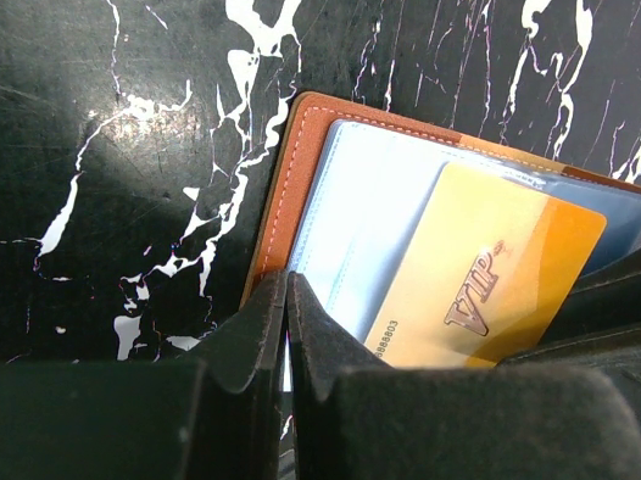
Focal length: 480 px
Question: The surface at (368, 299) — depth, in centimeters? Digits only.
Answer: 15.6

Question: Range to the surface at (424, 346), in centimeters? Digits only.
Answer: 16.5

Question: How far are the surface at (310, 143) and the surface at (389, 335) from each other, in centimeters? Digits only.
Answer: 7.1

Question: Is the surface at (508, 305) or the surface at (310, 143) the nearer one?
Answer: surface at (310, 143)

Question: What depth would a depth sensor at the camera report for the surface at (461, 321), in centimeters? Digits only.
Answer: 16.1

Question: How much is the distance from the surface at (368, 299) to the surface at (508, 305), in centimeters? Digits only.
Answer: 4.6

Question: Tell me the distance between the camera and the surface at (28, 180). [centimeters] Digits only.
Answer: 9.4

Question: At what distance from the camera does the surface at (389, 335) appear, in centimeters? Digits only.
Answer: 16.2

